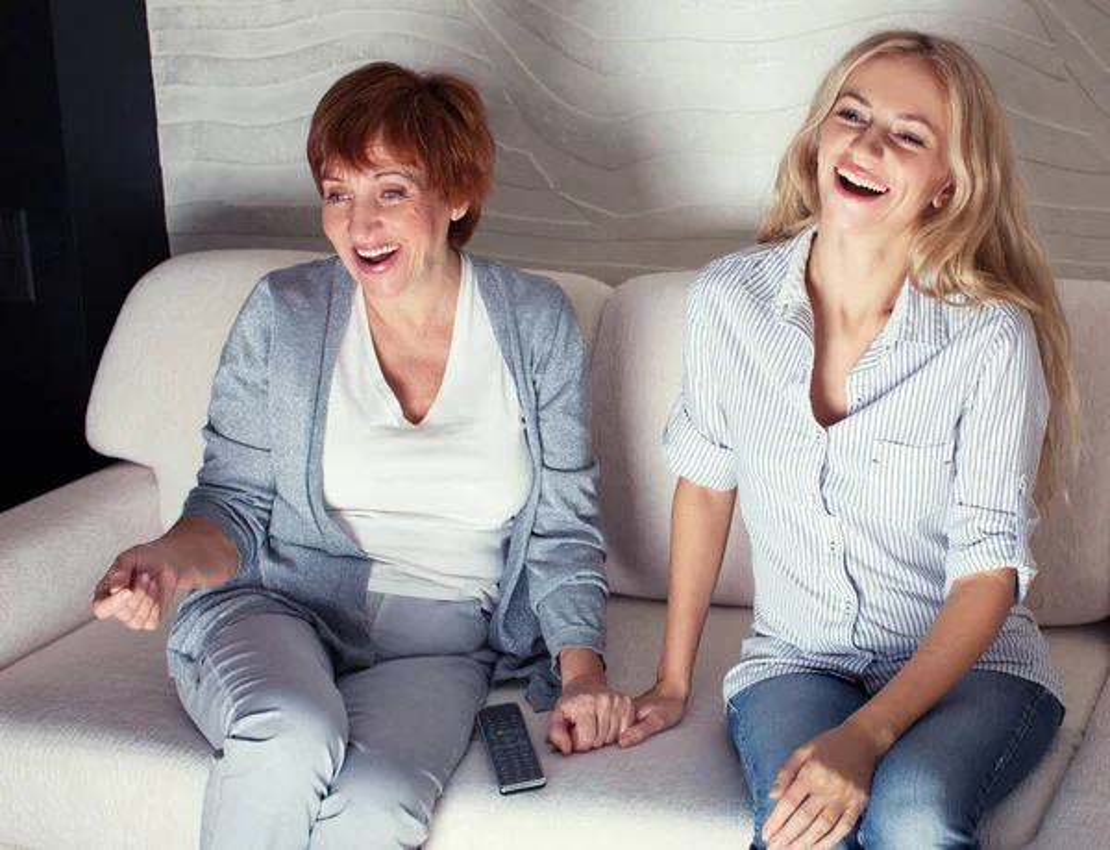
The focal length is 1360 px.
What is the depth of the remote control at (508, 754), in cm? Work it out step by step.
Edge pixels: (495, 704), (525, 792)
Real size across the view ≈ 10.9 cm
Size in the image = √((525 - 495)² + (792 - 704)²) = 93 px
Distance = focal length · real size / size in the image = 1360 · 10.9 / 93 = 159.4 cm
